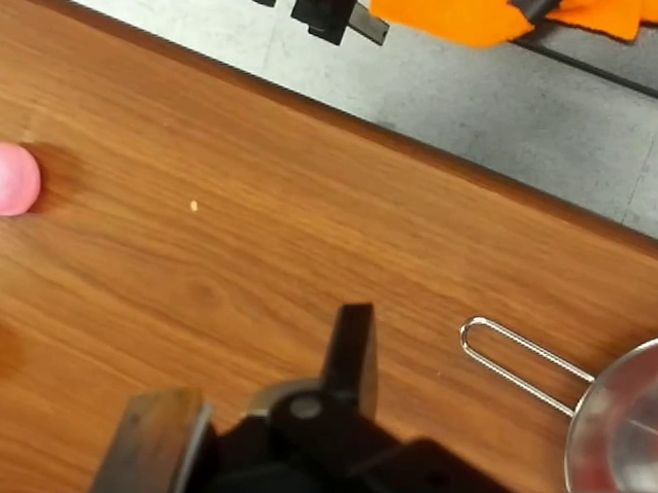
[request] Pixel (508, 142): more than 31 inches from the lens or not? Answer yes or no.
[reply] yes
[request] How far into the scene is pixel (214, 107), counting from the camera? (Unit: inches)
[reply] 17.2
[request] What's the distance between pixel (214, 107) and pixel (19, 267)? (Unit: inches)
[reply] 6.5
